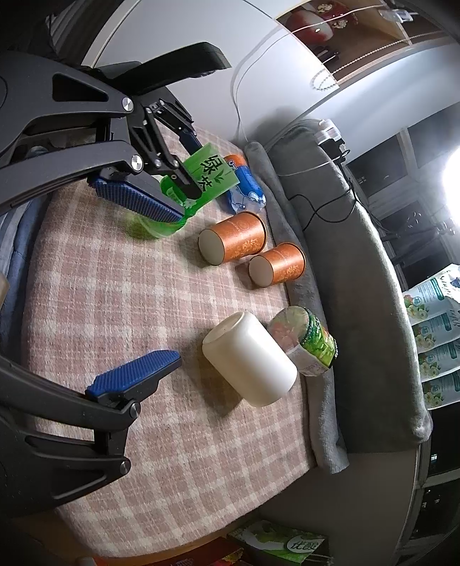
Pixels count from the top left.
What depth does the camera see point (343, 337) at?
36 cm
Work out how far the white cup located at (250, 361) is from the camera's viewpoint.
20 cm
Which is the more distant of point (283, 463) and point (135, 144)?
point (283, 463)
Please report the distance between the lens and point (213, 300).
29 cm
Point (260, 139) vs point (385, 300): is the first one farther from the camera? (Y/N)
Y
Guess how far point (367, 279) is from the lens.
34 cm
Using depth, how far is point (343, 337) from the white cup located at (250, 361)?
24 cm
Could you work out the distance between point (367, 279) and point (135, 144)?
39 cm
